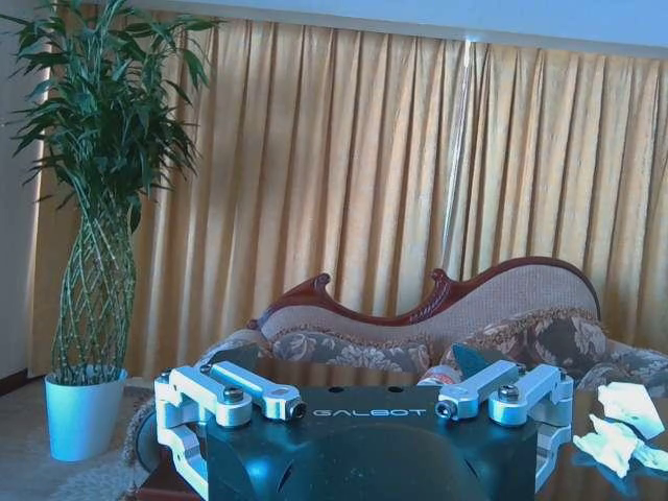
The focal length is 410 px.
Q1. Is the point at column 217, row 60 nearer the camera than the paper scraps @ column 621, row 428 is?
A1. No.

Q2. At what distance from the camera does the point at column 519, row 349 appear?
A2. About 1.74 metres.

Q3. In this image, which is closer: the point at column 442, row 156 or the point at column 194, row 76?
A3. The point at column 194, row 76.

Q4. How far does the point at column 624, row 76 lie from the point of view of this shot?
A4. About 2.56 metres.

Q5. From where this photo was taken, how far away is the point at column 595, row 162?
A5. About 2.57 metres.

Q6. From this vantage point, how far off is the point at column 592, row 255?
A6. About 2.58 metres.

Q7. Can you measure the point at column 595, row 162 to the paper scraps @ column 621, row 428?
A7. About 2.49 metres.

